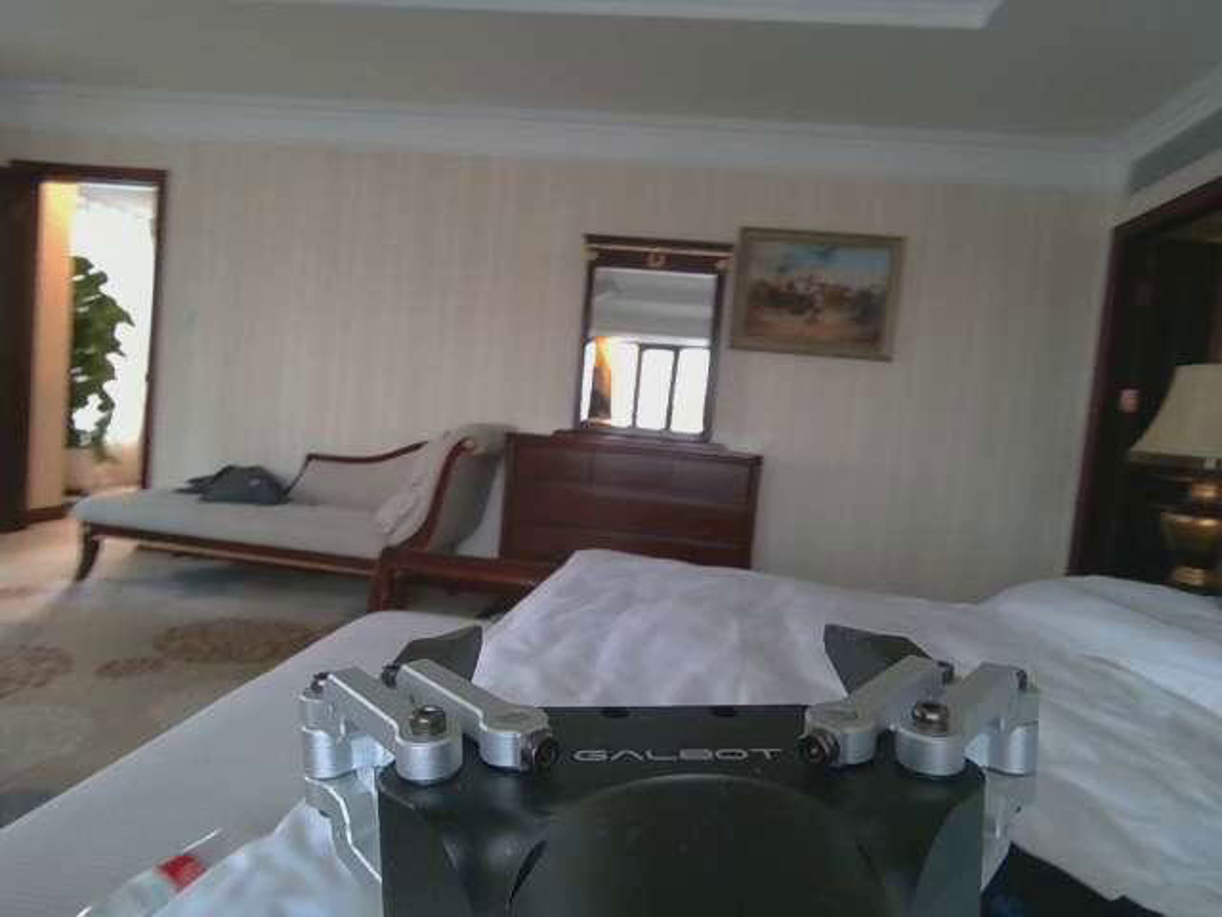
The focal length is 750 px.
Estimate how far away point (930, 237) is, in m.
3.536
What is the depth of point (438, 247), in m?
3.780
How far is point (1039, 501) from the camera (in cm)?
353.6
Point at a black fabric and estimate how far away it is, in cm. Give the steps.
Position in the image: (239, 482)
Edge pixels: (188, 481), (283, 486)
Apparent size = √((283 - 188)² + (486 - 481)²) = 95 px
Real size ≈ 47.9 cm
Distance from the camera = focal length · real size / apparent size = 750 · 47.9 / 95 = 378.2 cm
